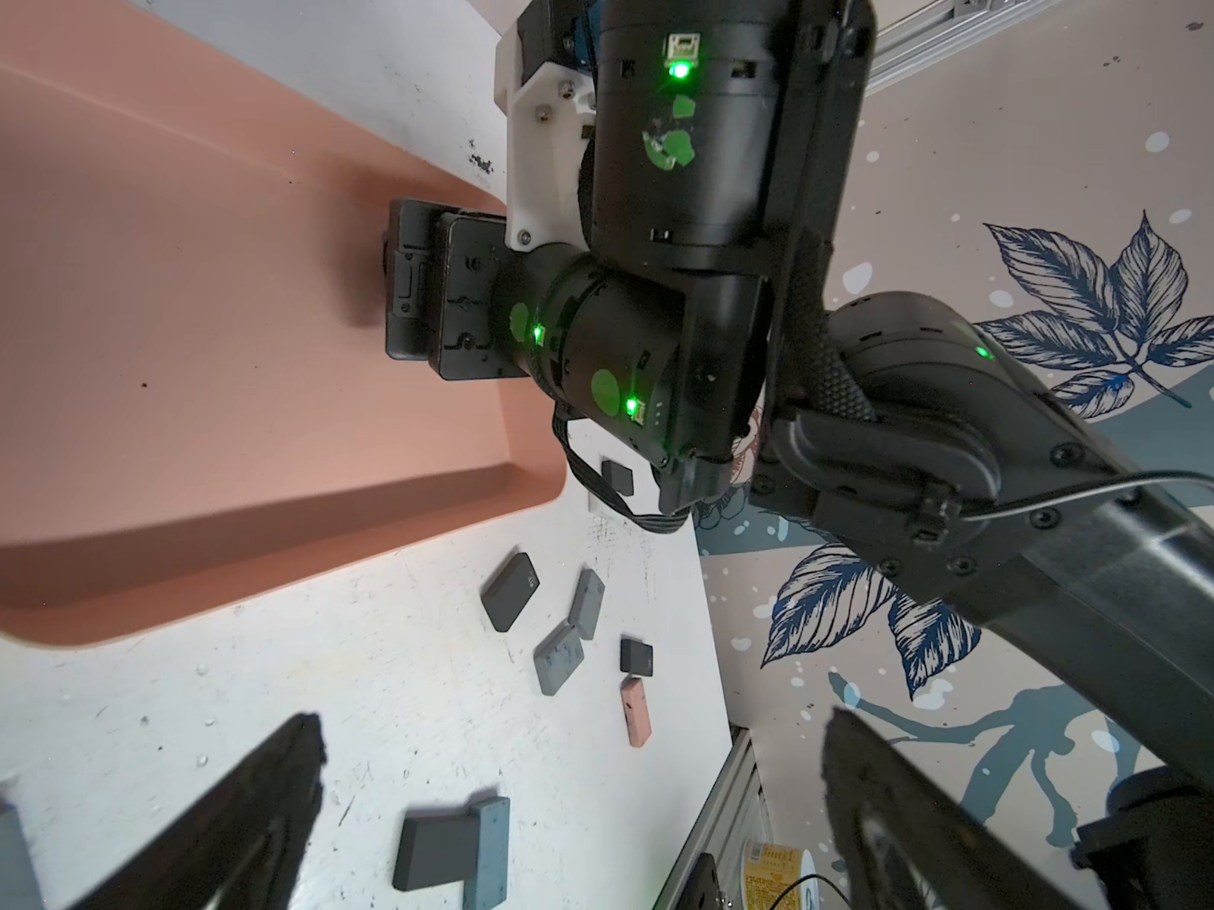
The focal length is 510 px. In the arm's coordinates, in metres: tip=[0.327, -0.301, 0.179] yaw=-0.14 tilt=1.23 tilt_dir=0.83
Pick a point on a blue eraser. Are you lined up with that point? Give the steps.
Blue eraser: at (498, 832)
Going straight down, the gripper lands at: (165, 715)
Error right in the picture ≈ 0.171 m
Error up in the picture ≈ -0.059 m
Picture right, in the arm's axes = (cos(yaw), sin(yaw)) = (cos(-0.14), sin(-0.14)) = (0.990, -0.140)
Picture up, in the arm's axes = (-sin(yaw), cos(yaw)) = (0.140, 0.990)
Move = error right * picture right + error up * picture up = 0.171 * (0.990, -0.140) + (-0.059) * (0.140, 0.990) = (0.161, -0.082) m
Goal = tip + move = (0.327, -0.301) + (0.161, -0.082) = (0.488, -0.383) m
Length of the move = sqrt(0.161^2 + (-0.082)^2) = 0.181 m
Lined up (within 0.02 m)? 0.181 >= 0.02, so no
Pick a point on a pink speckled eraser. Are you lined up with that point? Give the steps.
Pink speckled eraser: at (635, 703)
Going straight down, the gripper lands at: (165, 715)
Error right in the picture ≈ 0.343 m
Error up in the picture ≈ -0.002 m
Picture right, in the arm's axes = (cos(yaw), sin(yaw)) = (cos(-0.14), sin(-0.14)) = (0.990, -0.140)
Picture up, in the arm's axes = (-sin(yaw), cos(yaw)) = (0.140, 0.990)
Move = error right * picture right + error up * picture up = 0.343 * (0.990, -0.140) + (-0.002) * (0.140, 0.990) = (0.339, -0.050) m
Goal = tip + move = (0.327, -0.301) + (0.339, -0.050) = (0.666, -0.351) m
Length of the move = sqrt(0.339^2 + (-0.050)^2) = 0.343 m
Lined up (within 0.02 m)? 0.343 >= 0.02, so no
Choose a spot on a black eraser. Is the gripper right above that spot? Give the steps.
Black eraser: at (508, 592)
Going straight down, the gripper lands at: (165, 715)
Error right in the picture ≈ 0.167 m
Error up in the picture ≈ 0.060 m
Picture right, in the arm's axes = (cos(yaw), sin(yaw)) = (cos(-0.14), sin(-0.14)) = (0.990, -0.140)
Picture up, in the arm's axes = (-sin(yaw), cos(yaw)) = (0.140, 0.990)
Move = error right * picture right + error up * picture up = 0.167 * (0.990, -0.140) + 0.060 * (0.140, 0.990) = (0.174, 0.036) m
Goal = tip + move = (0.327, -0.301) + (0.174, 0.036) = (0.501, -0.265) m
Length of the move = sqrt(0.174^2 + 0.036^2) = 0.178 m
Lined up (within 0.02 m)? 0.178 >= 0.02, so no
